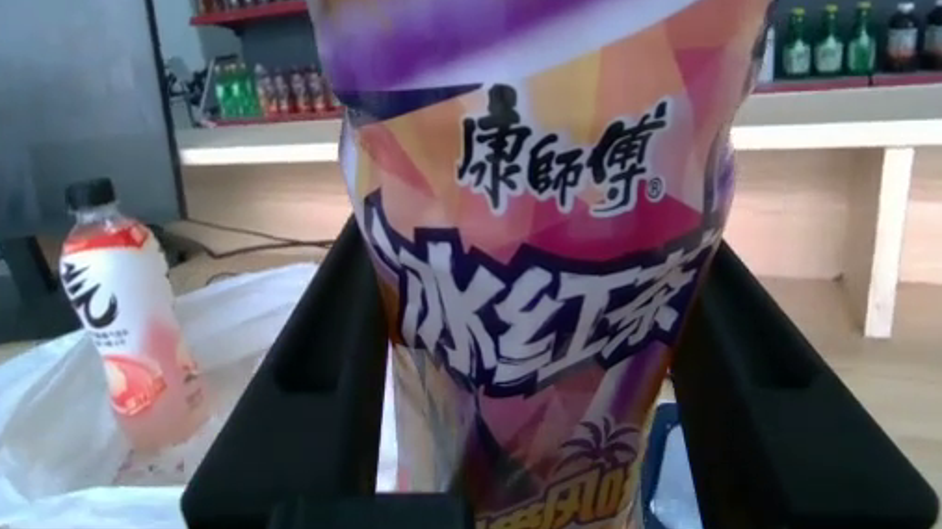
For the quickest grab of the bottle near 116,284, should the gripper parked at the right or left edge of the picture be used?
Left

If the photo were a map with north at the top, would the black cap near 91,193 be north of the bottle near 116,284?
Yes

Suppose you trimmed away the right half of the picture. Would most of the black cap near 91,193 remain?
Yes

